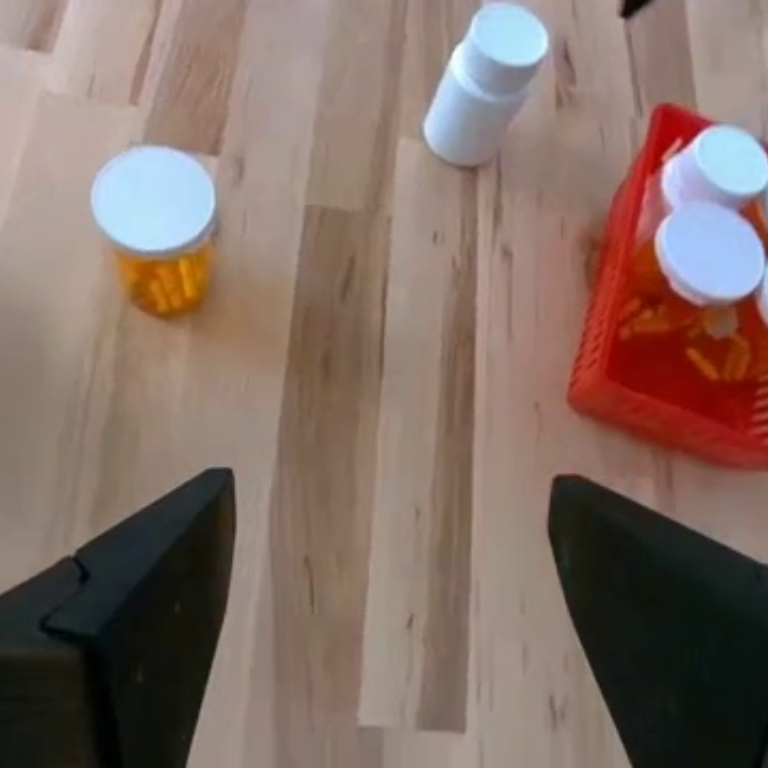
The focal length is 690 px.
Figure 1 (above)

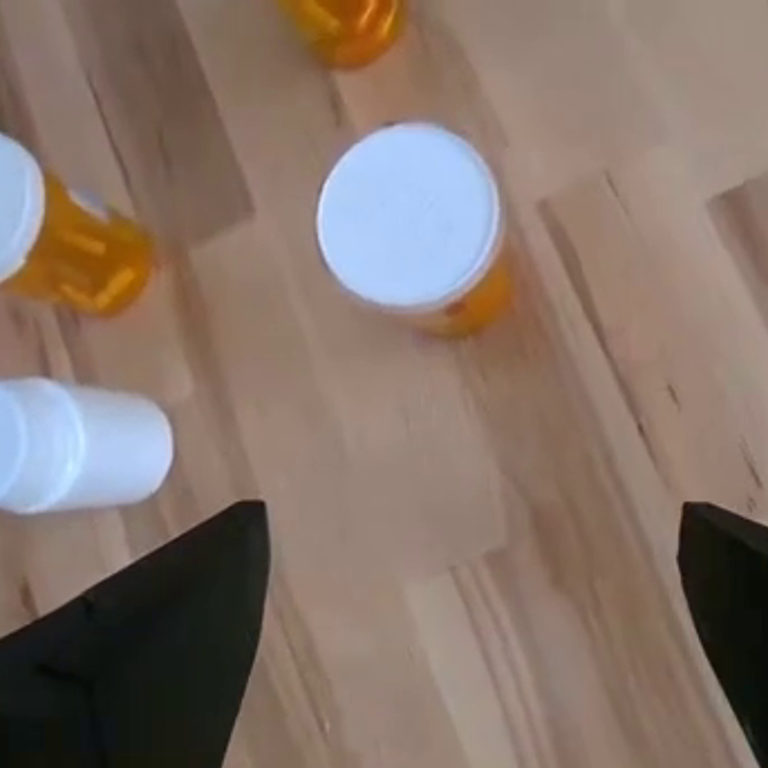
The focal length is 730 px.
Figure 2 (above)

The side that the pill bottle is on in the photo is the left.
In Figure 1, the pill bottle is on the left.
